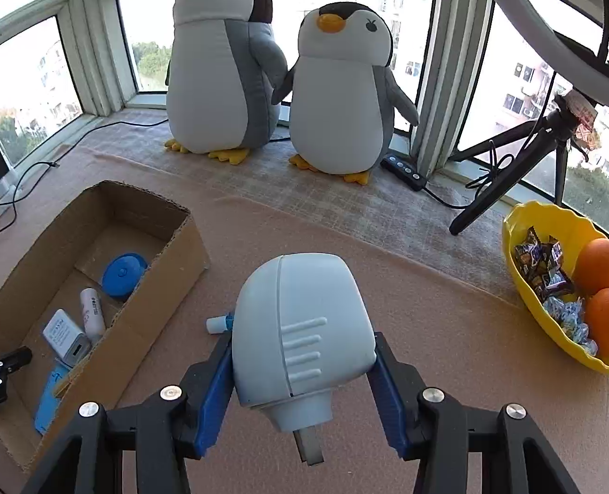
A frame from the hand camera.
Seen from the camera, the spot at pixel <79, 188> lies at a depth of 36.1 cm.
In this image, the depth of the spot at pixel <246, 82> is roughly 31.5 cm.
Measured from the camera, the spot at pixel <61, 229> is 23.4 cm away.
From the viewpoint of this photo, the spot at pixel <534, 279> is 23.1 cm away.
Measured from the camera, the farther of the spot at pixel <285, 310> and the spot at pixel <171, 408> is the spot at pixel <285, 310>.
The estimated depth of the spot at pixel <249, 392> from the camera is 8.7 cm.
